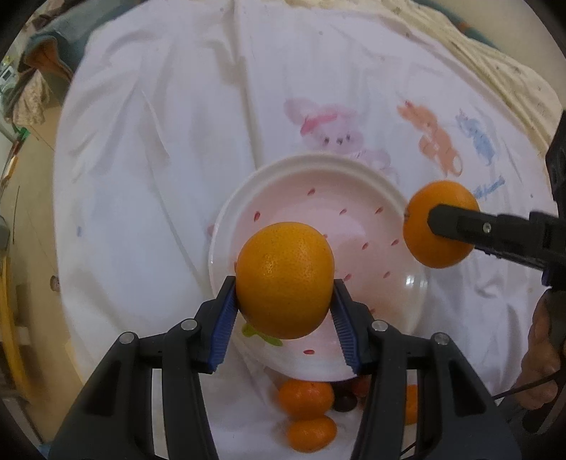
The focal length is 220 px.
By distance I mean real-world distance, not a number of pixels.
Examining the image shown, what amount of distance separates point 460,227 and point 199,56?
14.90 inches

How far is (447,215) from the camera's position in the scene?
0.323 feet

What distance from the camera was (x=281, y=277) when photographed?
9.1cm

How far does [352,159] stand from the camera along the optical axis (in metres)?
0.199

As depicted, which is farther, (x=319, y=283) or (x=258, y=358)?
(x=258, y=358)

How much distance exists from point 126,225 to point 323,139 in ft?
0.712

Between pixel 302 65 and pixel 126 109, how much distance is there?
25.6 cm

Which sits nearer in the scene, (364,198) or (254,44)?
(364,198)

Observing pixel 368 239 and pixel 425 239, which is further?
pixel 368 239

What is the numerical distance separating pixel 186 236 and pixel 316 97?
8.94 inches

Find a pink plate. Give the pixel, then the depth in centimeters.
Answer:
[299,173], 19.6 centimeters

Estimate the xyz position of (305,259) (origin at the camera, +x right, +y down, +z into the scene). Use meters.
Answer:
(0.010, 0.013, 0.096)

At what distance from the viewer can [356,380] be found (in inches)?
5.77

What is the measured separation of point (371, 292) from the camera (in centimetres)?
18.9

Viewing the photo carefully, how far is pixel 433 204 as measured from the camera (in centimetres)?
11.2

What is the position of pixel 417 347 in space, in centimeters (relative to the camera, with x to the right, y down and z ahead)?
(4.9, 4.3, 6.1)

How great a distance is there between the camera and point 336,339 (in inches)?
6.59

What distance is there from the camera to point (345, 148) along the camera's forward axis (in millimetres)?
226
